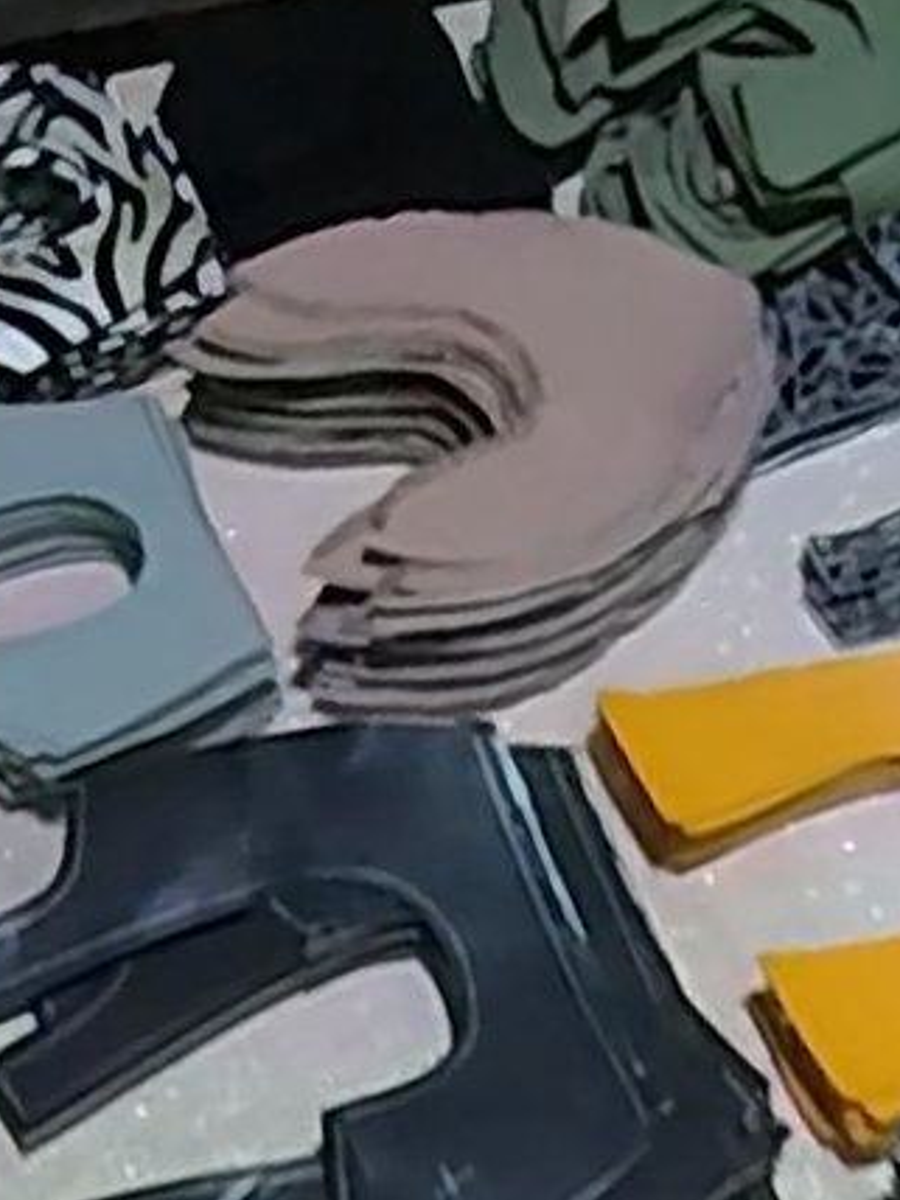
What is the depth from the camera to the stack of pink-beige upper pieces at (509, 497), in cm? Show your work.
Opposite edges: (184, 402), (774, 402)
True size across the line of sight ~ 20.2 cm
Apparent size = 774 - 184 = 590 px
Focal length ~ 2050 px
Depth = focal length * true size / apparent size = 2050 * 20.2 / 590 = 70.2 cm
